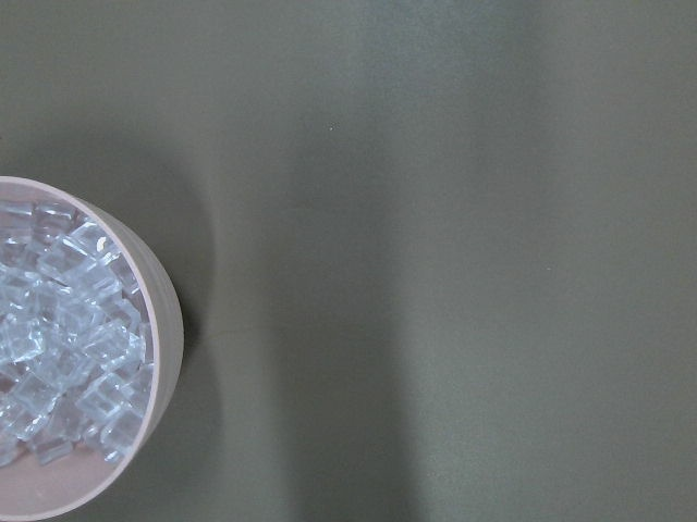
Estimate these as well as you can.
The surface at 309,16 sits 13.8in from the camera.
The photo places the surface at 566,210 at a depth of 12.9in.
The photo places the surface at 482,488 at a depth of 13.5in.
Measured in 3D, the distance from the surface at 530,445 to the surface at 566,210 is 6.2in.
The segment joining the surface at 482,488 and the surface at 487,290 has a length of 5.3in.
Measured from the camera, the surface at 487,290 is 13.3in away.
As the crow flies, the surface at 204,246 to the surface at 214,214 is 1.0in.
